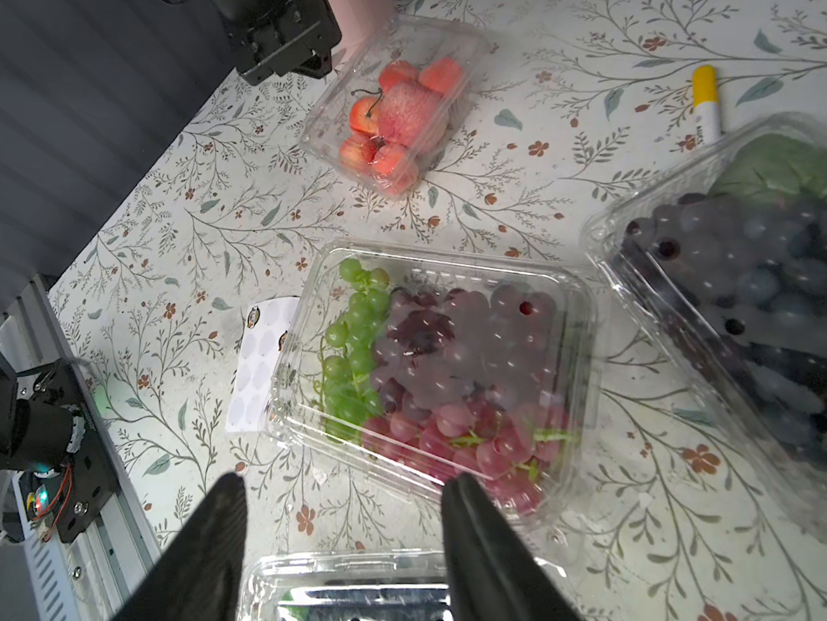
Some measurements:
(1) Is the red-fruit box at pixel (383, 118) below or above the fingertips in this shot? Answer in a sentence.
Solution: The red-fruit box at pixel (383, 118) appears above the fingertips in the shot.
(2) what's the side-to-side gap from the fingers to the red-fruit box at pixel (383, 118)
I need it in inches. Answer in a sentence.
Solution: The horizontal offset in the image from the tool tip to the red-fruit box at pixel (383, 118) is 1.1in right.
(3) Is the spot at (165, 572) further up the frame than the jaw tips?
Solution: No.
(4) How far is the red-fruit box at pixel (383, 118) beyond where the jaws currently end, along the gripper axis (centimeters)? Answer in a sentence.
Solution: The forward offset of the red-fruit box at pixel (383, 118) from the gripper's fingertips along the approach axis is 36.4cm.
